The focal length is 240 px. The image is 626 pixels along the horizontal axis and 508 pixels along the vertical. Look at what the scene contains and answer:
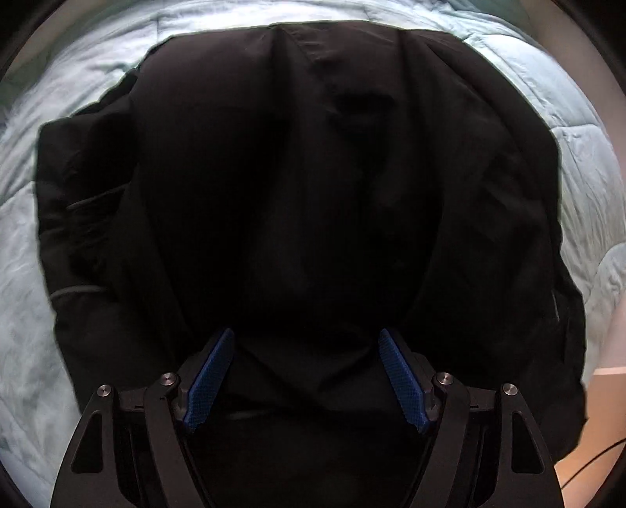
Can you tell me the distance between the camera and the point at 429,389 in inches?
2.81

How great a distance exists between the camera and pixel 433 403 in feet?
0.216

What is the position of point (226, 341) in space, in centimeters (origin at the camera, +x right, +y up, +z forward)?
(-3.9, -3.5, 10.7)

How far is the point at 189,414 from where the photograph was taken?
60mm

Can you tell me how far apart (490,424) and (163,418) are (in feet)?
0.366

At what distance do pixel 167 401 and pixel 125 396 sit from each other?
0.070 feet

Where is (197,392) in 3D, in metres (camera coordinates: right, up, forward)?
(-0.039, -0.044, 0.070)

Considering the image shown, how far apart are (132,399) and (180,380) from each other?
22mm

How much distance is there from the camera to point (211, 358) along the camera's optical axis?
89 mm

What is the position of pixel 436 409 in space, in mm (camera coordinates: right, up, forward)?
(43, -48, 63)

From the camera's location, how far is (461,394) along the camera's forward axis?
0.061 m

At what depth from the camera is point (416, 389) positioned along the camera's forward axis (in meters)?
0.075

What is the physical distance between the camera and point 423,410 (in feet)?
0.210

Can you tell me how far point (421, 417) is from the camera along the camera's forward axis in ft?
0.204

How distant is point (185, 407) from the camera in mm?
62
